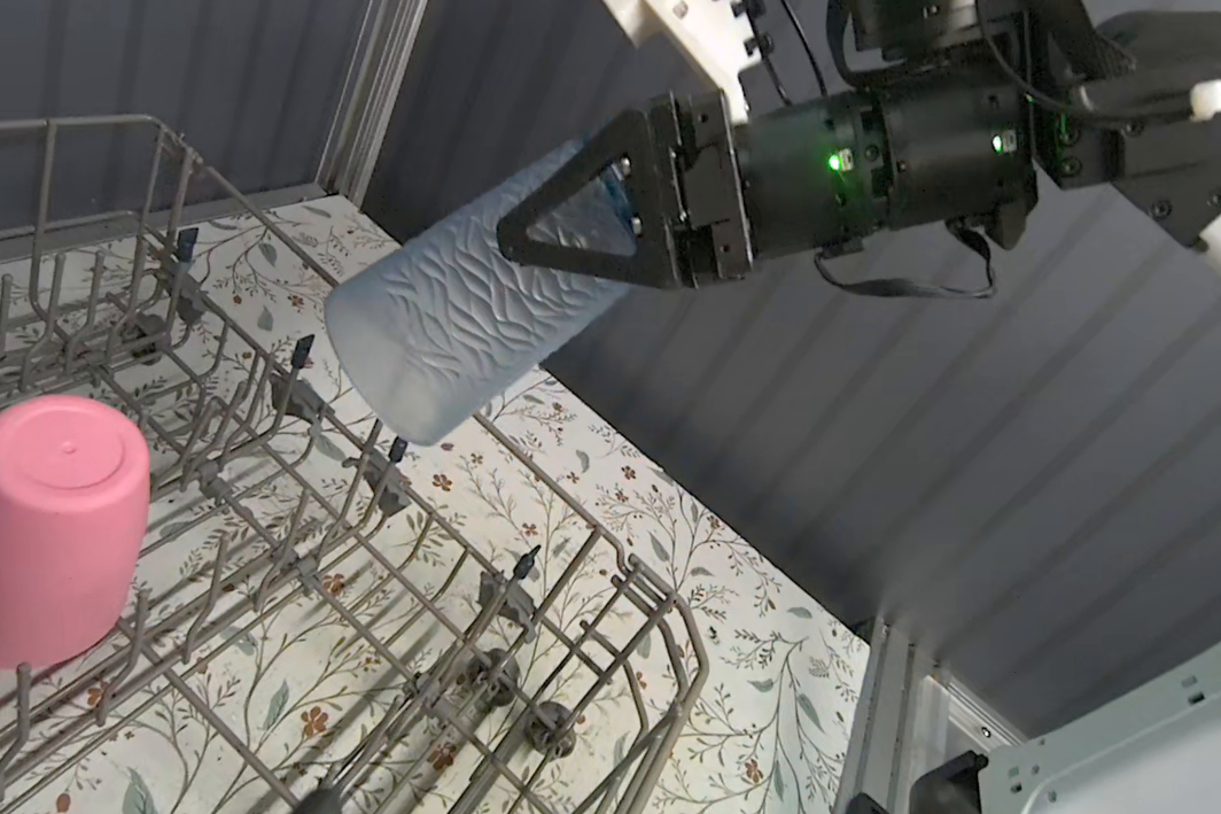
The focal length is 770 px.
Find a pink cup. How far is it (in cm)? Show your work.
Location: (46, 513)
Opposite edges: (7, 667), (76, 397)
Apparent size = sqrt((76 - 7)^2 + (667 - 397)^2) = 279 px
Physical size: about 11.8 cm
Distance = focal length * physical size / apparent size = 770 * 11.8 / 279 = 32.6 cm
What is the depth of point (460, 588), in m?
0.557
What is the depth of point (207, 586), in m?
0.469
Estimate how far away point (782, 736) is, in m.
0.607
